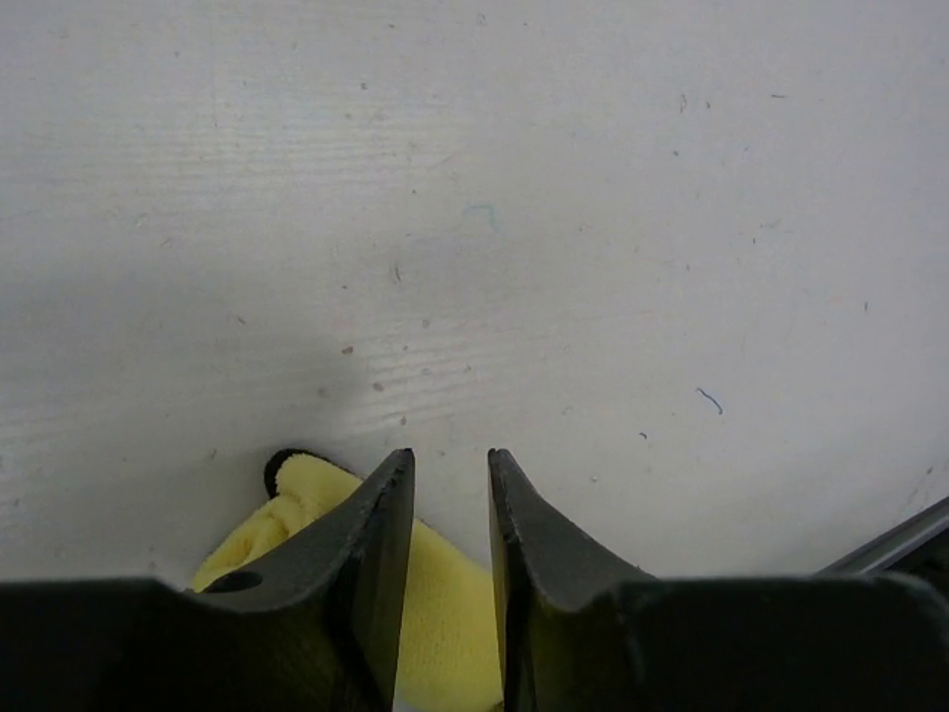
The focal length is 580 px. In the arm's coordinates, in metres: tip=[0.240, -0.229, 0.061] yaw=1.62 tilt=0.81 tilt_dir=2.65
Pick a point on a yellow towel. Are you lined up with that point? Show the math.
Yellow towel: at (313, 497)
Spot straight below the gripper: (383, 409)
Offset right in the image ~ -0.029 m
Offset up in the image ~ -0.019 m
Image right, in the arm's axes = (cos(yaw), sin(yaw)) = (cos(1.62), sin(1.62)) = (-0.049, 0.999)
Image up, in the arm's axes = (-sin(yaw), cos(yaw)) = (-0.999, -0.049)
Move = offset right * image right + offset up * image up = -0.029 * (-0.049, 0.999) + (-0.019) * (-0.999, -0.049) = (0.020, -0.028) m
Goal = tip + move = (0.240, -0.229) + (0.020, -0.028) = (0.260, -0.257) m
Distance to move = sqrt(0.020**2 + (-0.028)**2) = 0.034 m
Lined up (within 0.02 m)? 0.034 >= 0.02, so no
